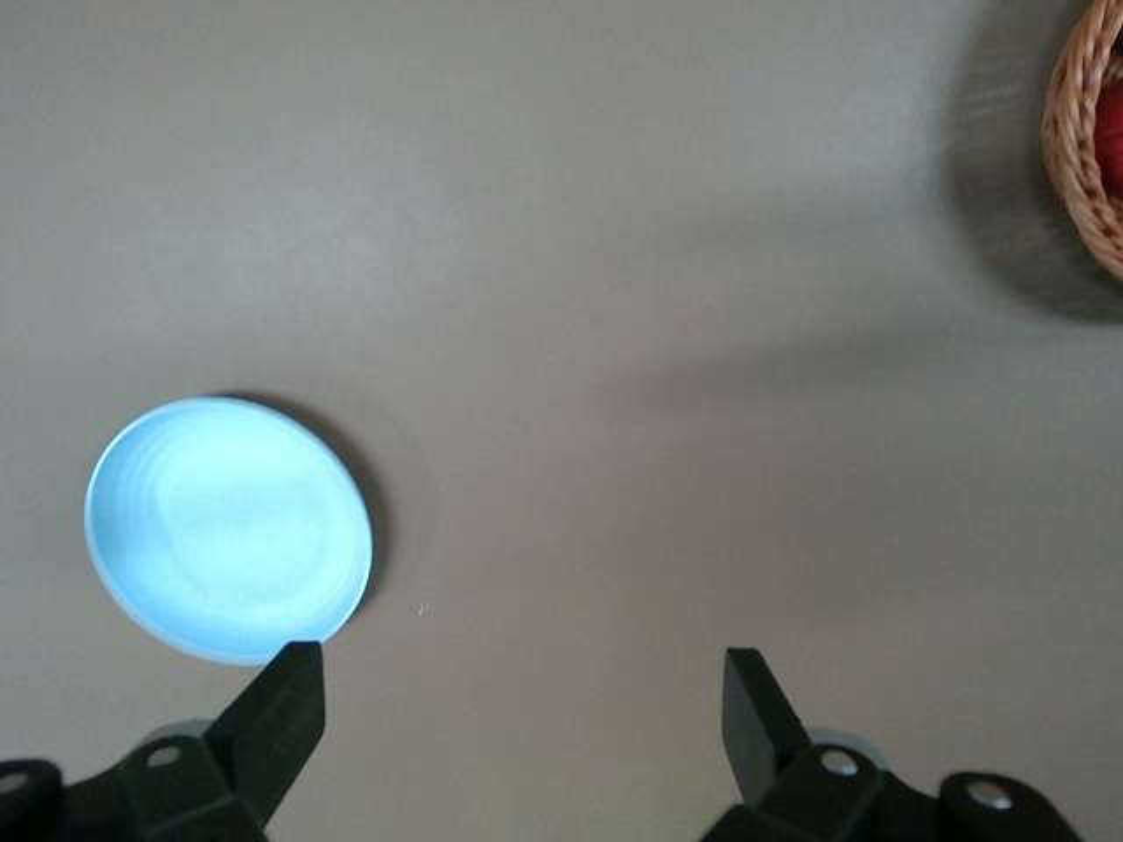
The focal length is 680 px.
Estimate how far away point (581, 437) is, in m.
0.47
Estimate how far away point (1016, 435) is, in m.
0.47
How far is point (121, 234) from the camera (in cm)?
43.9
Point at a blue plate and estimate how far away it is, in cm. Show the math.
Position in the image: (232, 542)
Edge pixels: (86, 530), (371, 530)
Size in pixels = 371 - 86 = 285 px
Physical size ~ 19.9 cm
Distance from the camera = focal length * physical size / size in pixels = 680 * 19.9 / 285 = 47.5 cm
